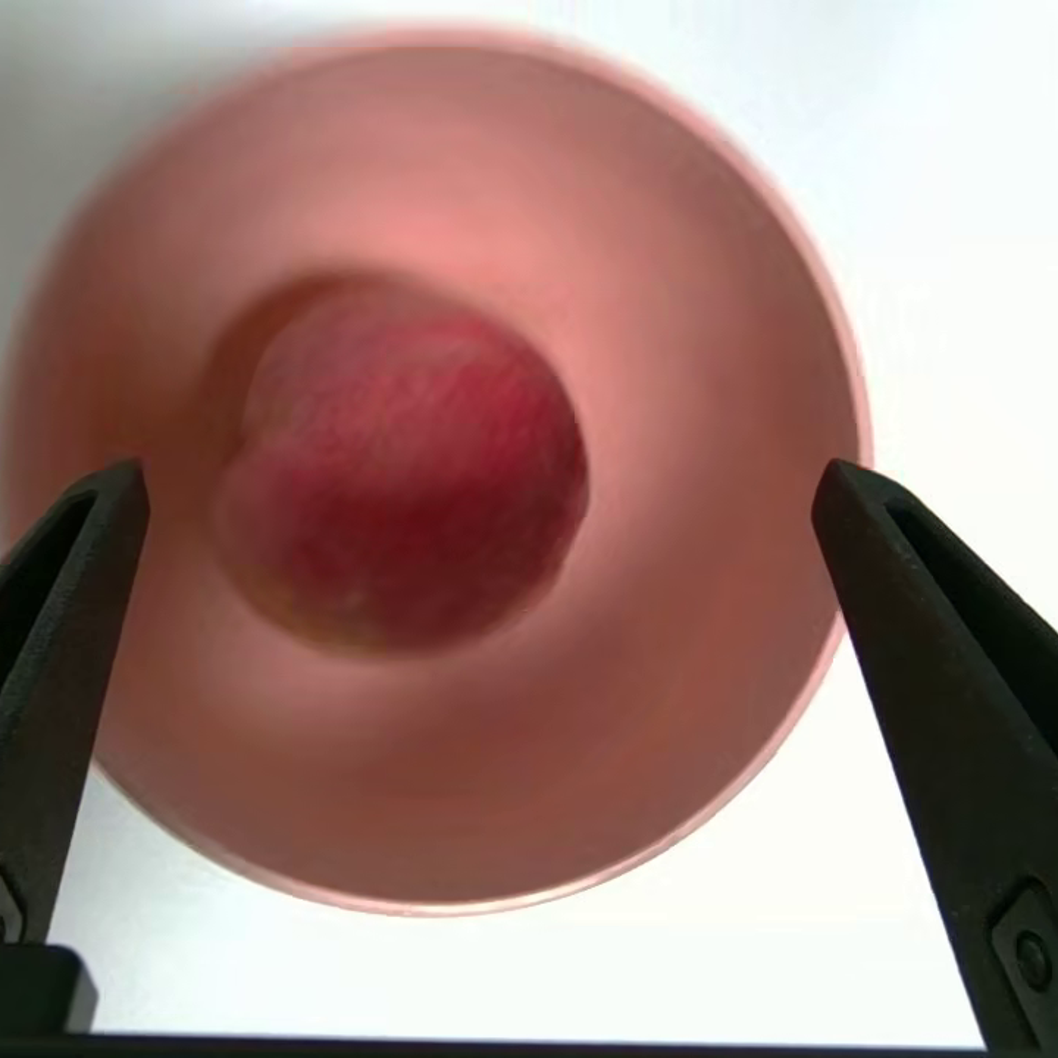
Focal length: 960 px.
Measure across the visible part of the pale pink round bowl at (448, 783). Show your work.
Real size ≈ 15.8 cm
Edge pixels: (269, 69), (614, 874)
Size in pixels = √((614 - 269)² + (874 - 69)²) = 876 px
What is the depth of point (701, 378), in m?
0.196
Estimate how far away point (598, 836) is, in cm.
17.7
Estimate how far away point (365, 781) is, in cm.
19.3
